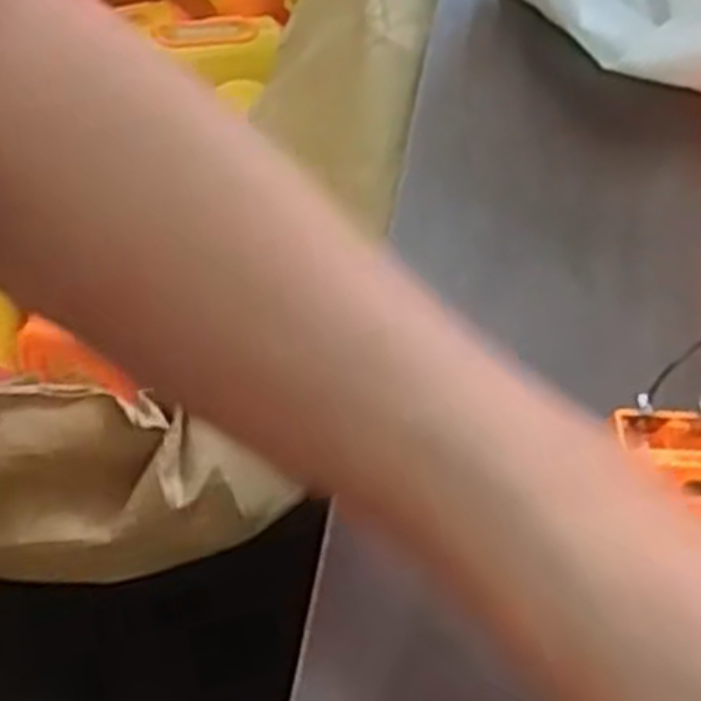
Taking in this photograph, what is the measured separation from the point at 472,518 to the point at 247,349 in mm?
62

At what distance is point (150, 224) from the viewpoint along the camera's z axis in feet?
0.784

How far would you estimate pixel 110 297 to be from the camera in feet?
0.837

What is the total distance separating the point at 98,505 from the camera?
1.107 ft

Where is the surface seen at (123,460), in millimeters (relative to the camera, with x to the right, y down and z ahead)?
(-69, 34, 336)

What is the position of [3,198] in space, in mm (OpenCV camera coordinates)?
(-79, -34, 245)

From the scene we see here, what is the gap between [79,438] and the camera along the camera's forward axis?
0.336 m

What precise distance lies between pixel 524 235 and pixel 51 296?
152 mm

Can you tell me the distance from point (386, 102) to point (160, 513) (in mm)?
170

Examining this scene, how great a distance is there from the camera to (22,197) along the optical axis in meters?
0.244

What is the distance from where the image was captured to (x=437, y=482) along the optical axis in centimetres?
21.0

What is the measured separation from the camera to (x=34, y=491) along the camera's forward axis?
0.335 meters

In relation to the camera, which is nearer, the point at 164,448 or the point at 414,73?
the point at 164,448

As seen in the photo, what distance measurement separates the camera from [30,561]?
0.335m

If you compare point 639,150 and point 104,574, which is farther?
point 639,150

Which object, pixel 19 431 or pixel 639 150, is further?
pixel 639 150

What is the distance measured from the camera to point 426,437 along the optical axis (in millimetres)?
210

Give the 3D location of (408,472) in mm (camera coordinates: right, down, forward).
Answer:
(10, 23, 213)

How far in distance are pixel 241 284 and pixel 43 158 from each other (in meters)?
0.053

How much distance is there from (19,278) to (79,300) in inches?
0.64

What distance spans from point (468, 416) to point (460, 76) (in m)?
0.202
